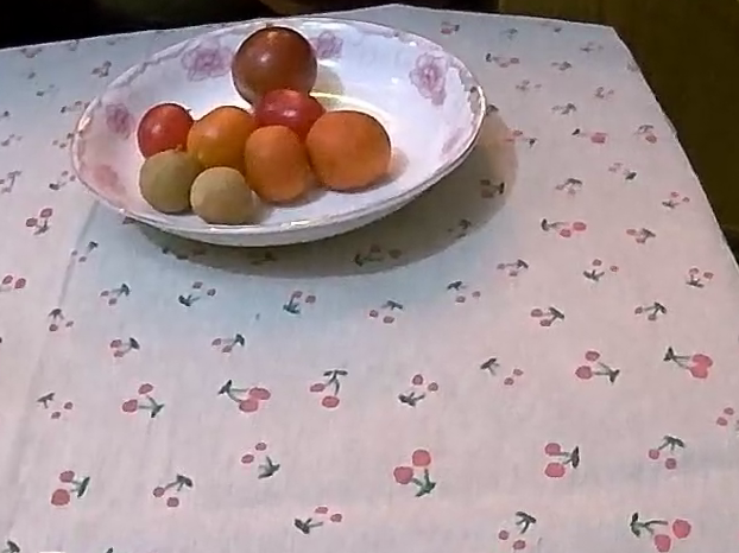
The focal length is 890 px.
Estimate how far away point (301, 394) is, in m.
0.30
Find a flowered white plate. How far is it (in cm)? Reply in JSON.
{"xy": [376, 70], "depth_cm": 42.0}
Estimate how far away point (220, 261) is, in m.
0.35
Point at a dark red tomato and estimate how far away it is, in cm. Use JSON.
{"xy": [164, 128], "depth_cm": 38.1}
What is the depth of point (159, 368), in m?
0.32
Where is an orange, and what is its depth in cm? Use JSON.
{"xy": [276, 156], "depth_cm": 35.3}
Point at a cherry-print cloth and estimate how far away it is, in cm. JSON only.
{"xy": [263, 450], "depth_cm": 28.5}
